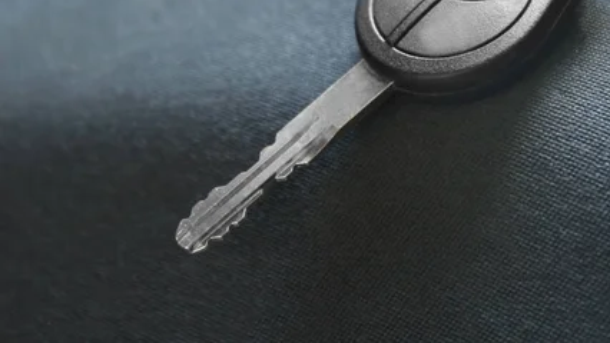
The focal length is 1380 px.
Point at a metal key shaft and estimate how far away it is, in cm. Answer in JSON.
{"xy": [285, 155], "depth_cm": 22.2}
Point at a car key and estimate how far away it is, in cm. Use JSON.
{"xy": [438, 23], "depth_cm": 22.3}
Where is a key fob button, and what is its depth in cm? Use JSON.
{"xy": [463, 25], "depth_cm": 22.2}
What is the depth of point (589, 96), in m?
0.219
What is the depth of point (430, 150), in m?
0.221
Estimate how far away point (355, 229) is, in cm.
22.0
